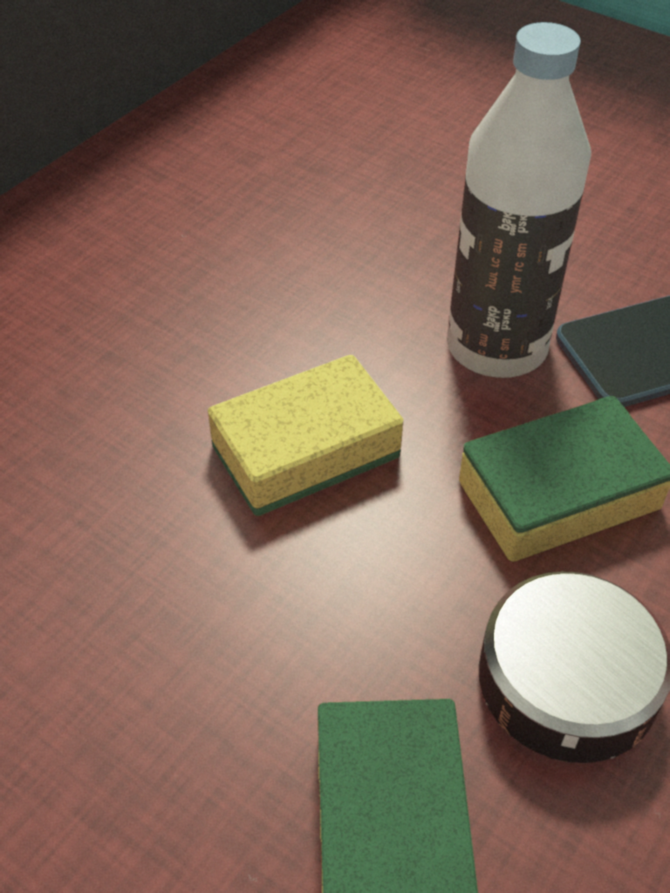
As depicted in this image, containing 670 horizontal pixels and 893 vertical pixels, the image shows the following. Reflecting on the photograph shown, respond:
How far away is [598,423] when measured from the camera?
1.889 ft

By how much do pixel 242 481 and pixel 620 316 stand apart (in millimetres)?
267

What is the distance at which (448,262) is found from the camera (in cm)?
71.2

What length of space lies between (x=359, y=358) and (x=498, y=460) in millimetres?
131

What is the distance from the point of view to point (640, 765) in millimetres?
483

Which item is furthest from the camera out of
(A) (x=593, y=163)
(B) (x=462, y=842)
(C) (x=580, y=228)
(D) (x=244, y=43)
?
(D) (x=244, y=43)

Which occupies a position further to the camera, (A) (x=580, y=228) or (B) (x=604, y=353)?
(A) (x=580, y=228)

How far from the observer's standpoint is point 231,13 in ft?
2.86

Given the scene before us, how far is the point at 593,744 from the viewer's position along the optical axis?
0.46m

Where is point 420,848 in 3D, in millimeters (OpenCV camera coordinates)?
(34, 161, 428)

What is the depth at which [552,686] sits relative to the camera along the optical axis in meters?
0.47

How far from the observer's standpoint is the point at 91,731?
492 mm

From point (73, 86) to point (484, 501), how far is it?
0.44 m

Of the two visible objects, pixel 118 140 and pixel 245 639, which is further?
pixel 118 140

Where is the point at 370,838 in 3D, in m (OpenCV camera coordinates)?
(0.014, 0.158, 0.430)

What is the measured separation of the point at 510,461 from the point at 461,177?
11.66 inches

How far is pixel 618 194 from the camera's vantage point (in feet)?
2.50
